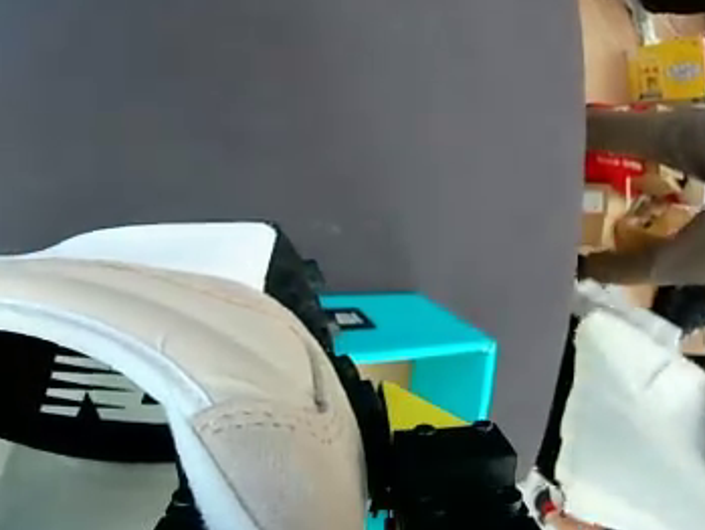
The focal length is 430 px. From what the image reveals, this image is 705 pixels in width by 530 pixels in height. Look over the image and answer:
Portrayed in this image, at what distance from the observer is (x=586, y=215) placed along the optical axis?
1.40m

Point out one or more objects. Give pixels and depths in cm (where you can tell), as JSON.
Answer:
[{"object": "heel collar", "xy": [253, 476]}, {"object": "box", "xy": [413, 342], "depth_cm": 30.7}]

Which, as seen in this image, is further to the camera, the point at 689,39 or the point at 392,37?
the point at 689,39

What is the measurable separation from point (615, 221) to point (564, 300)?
3.496 ft

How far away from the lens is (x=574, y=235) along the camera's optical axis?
0.50m

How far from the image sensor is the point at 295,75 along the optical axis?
14.38 inches

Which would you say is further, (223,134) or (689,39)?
(689,39)

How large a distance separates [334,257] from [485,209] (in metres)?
0.18

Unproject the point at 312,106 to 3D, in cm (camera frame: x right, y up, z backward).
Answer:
(-3.7, 14.6, -37.5)

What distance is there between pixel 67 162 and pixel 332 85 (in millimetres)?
262

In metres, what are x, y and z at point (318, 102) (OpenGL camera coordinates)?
(-0.032, 0.151, -0.377)

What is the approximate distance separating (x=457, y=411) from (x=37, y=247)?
0.42m

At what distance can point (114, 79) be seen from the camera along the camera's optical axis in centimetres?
31.7

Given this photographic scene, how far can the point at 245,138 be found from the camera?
365 mm

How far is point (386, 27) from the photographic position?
0.38 metres

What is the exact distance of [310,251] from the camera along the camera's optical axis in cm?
40.4

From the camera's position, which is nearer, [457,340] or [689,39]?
[457,340]

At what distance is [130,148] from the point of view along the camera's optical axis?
336mm
